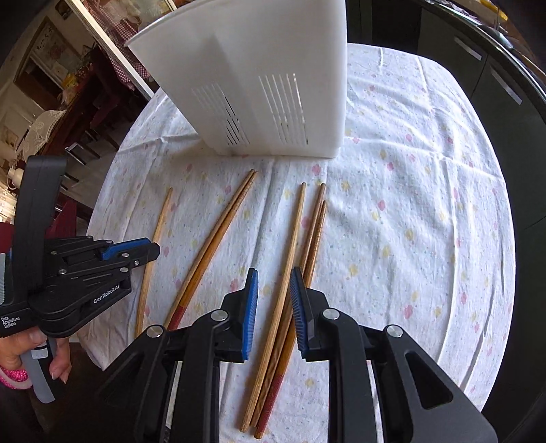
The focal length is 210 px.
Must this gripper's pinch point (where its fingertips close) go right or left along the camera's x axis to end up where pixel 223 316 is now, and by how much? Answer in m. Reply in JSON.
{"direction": "left", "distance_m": 0.020}

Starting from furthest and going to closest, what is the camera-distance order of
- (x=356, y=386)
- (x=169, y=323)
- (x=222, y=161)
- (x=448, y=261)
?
(x=222, y=161)
(x=169, y=323)
(x=448, y=261)
(x=356, y=386)

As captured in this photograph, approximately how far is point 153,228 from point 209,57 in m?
0.186

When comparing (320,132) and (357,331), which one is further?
(320,132)

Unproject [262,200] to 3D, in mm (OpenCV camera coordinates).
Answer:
(-8, -22, 189)

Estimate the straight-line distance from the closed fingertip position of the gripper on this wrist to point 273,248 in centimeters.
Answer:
4.6

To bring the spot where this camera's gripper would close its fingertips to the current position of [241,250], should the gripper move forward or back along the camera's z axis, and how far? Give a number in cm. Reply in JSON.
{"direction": "forward", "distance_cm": 4.9}

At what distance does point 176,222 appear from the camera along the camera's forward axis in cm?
20.6

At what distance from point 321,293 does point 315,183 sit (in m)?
0.112

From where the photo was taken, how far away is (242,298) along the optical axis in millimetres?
92

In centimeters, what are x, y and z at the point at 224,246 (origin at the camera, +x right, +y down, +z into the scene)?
(-4.1, 1.9, 18.3)

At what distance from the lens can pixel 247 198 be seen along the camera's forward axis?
0.635 feet

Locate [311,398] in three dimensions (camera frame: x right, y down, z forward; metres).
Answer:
(0.033, 0.140, 0.124)

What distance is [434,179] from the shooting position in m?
0.153

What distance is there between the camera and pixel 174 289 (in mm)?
182

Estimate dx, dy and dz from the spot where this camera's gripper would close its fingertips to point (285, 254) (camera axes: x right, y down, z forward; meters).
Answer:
(0.010, -0.013, 0.039)

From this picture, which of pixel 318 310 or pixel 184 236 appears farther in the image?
pixel 184 236

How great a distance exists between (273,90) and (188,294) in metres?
0.178

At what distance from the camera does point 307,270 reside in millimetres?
155

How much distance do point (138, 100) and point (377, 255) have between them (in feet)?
7.778

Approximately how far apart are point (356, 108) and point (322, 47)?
0.144m

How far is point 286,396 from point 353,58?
43.2 centimetres

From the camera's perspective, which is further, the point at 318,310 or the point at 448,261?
the point at 448,261

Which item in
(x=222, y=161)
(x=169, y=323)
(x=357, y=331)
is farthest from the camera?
(x=222, y=161)

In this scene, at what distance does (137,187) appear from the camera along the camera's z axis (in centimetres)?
24.2

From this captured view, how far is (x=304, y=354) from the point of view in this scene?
0.067 metres

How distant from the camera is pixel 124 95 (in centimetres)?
111.1
